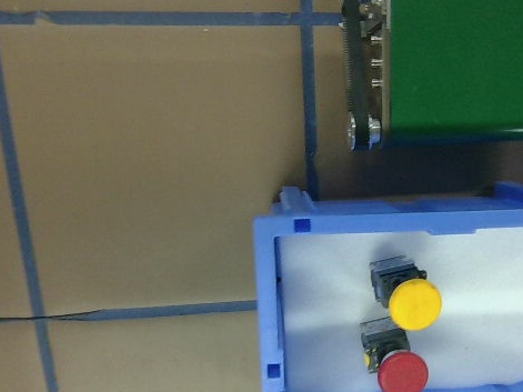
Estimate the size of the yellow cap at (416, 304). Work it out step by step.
True size ≈ 3.9 cm
Opposite edges: (389, 304), (441, 304)
Size in the image = 441 − 389 = 52 px
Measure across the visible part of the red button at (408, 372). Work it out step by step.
True size ≈ 4.1 cm
Opposite edges: (380, 387), (426, 364)
Size in the image = √((426 − 380)² + (387 − 364)²) = 51 px
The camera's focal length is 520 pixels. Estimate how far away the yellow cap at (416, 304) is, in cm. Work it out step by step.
Depth = focal length × true size / size in the image = 520 × 3.9 / 52 = 39.0 cm
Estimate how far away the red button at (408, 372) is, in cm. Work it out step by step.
Depth = focal length × true size / size in the image = 520 × 4.1 / 51 = 41.8 cm
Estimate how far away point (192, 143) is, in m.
0.42
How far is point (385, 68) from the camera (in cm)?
35.8
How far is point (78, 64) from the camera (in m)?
0.40
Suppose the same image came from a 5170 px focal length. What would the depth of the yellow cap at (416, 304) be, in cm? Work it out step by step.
Depth = focal length × true size / size in the image = 5170 × 3.9 / 52 = 387.8 cm
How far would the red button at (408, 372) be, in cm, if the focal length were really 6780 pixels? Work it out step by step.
Depth = focal length × true size / size in the image = 6780 × 4.1 / 51 = 545.1 cm
